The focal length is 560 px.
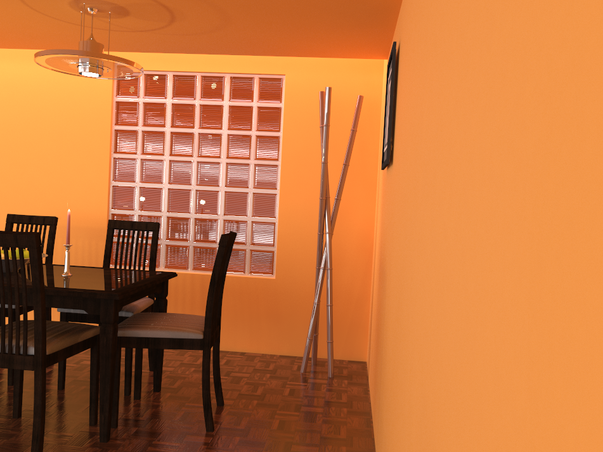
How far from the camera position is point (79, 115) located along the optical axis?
3.53 metres

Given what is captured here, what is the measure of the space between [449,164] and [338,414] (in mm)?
1915

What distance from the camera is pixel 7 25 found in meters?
2.66

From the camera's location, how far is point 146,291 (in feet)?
8.06

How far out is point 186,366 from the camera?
3.13 metres

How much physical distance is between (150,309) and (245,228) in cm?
81

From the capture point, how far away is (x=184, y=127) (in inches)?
137

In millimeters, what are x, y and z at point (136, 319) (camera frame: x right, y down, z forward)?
(-698, 395, 2376)

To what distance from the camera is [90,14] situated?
2447 millimetres

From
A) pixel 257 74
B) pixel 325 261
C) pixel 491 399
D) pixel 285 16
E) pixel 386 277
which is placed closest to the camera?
pixel 491 399

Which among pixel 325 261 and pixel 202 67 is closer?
pixel 325 261

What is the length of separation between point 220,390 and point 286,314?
3.17 ft

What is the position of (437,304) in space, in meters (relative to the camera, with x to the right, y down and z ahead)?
(0.22, 0.13, 0.90)

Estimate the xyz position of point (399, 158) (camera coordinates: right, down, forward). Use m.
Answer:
(0.32, -0.22, 1.81)

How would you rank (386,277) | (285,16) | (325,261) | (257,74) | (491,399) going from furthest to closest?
(257,74) > (325,261) > (285,16) > (386,277) > (491,399)

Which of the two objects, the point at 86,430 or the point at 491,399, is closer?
the point at 491,399

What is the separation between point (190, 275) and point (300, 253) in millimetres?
706

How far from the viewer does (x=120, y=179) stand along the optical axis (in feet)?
11.6

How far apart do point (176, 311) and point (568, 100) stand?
3.33 metres

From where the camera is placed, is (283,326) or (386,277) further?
(283,326)

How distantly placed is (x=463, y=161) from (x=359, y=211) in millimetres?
2639

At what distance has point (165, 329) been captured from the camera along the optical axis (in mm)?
2257

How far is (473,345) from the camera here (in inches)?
25.3
